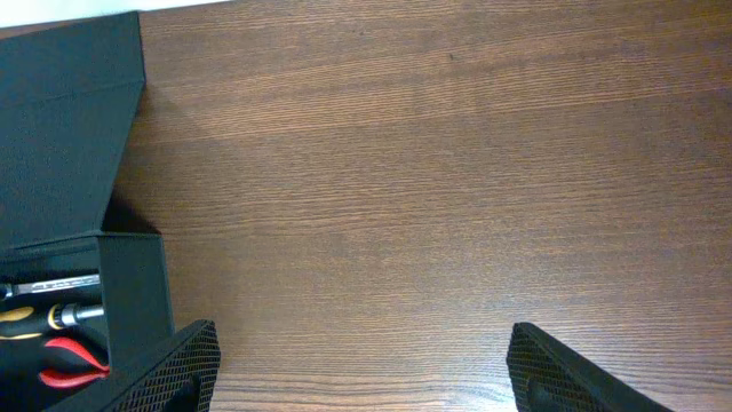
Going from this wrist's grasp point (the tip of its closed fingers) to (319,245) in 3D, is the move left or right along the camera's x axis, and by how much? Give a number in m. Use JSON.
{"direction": "left", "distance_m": 0.042}

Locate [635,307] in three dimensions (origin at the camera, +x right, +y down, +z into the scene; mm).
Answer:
(253, 95, 340)

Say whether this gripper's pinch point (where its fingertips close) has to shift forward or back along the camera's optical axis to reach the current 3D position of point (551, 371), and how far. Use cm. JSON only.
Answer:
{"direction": "back", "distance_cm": 2.1}

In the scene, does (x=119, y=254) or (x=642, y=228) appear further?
(x=642, y=228)

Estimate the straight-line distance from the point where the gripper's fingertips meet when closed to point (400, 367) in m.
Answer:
0.287

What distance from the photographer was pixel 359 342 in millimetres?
358

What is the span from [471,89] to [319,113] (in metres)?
0.154

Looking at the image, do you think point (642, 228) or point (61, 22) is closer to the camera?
point (642, 228)

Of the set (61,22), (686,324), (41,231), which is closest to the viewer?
(41,231)

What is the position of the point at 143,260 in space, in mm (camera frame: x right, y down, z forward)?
(-208, 53, 349)

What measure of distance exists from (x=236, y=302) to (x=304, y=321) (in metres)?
0.072

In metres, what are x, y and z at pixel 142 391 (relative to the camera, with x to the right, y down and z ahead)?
(-0.039, 0.033, 0.064)

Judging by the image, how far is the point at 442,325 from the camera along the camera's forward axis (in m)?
0.353

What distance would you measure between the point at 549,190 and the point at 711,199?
14.7cm

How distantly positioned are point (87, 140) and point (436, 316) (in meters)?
0.379

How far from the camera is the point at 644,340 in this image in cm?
33.8

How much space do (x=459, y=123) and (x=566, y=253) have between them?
0.527ft

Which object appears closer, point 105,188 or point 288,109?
point 105,188

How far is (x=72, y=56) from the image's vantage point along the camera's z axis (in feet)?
1.325

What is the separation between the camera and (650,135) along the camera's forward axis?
0.350 metres

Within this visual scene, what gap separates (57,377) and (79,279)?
0.099 m

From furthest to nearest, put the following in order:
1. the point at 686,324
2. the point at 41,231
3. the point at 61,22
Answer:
1. the point at 61,22
2. the point at 686,324
3. the point at 41,231

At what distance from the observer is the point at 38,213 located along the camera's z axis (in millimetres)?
319

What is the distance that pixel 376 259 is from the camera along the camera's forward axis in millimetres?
362

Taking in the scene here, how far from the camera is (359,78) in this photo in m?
0.376

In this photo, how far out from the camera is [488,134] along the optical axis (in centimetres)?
36.2

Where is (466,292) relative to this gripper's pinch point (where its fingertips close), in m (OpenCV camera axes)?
(0.099, 0.049, 0.258)
